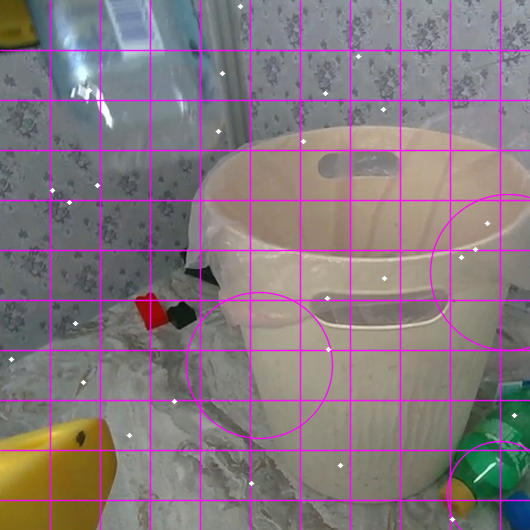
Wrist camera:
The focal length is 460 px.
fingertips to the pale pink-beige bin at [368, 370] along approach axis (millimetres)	193
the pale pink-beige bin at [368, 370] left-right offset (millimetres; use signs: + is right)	+24
